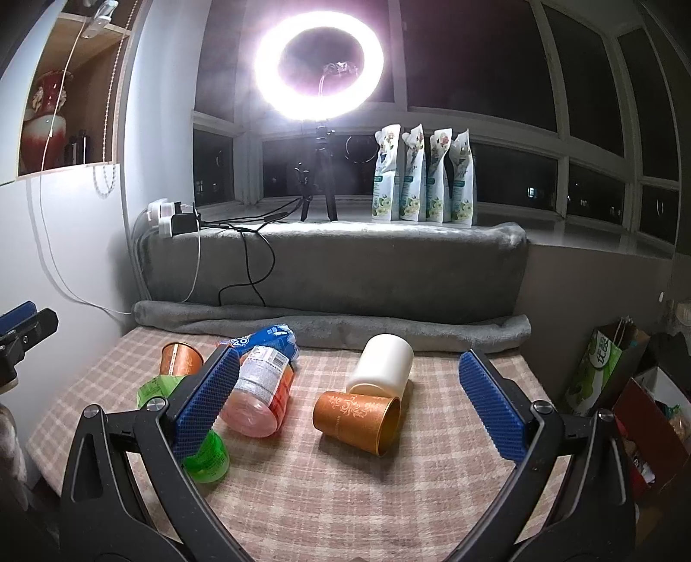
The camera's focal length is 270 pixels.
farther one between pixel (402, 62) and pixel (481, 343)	pixel (402, 62)
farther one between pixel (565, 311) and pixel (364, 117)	pixel (364, 117)
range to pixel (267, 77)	42 centimetres
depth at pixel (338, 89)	44 centimetres
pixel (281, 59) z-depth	41 centimetres
